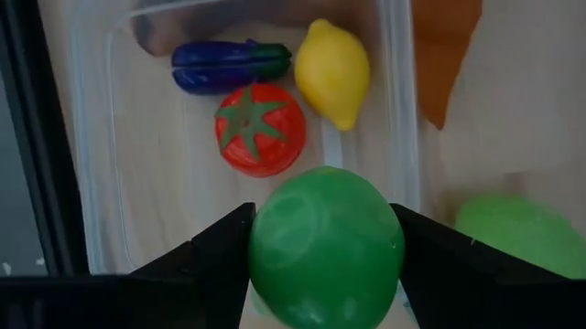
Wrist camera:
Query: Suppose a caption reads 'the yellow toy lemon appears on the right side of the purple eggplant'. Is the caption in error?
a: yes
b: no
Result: b
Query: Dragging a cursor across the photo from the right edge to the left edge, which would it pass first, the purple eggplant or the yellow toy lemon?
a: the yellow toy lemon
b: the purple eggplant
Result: a
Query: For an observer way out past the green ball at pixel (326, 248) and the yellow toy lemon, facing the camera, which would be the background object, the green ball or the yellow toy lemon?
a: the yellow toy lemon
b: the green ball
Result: b
